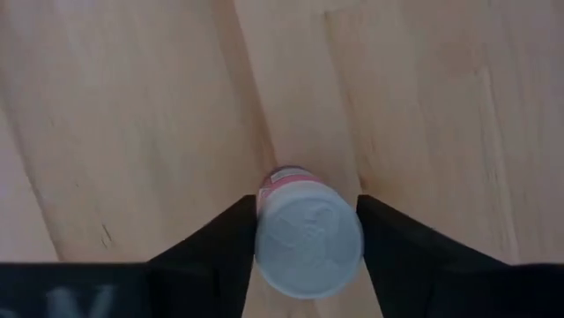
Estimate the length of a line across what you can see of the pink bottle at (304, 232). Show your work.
Real size ≈ 3.6 cm
Opposite edges: (256, 232), (362, 232)
Size in the image = 362 - 256 = 106 px
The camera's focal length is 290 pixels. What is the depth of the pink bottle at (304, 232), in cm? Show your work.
Distance from the camera = focal length · real size / size in the image = 290 · 3.6 / 106 = 9.8 cm
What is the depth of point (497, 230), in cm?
19.2
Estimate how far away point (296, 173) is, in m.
0.143
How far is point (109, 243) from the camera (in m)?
0.172
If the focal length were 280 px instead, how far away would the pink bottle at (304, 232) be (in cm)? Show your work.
Distance from the camera = focal length · real size / size in the image = 280 · 3.6 / 106 = 9.5 cm
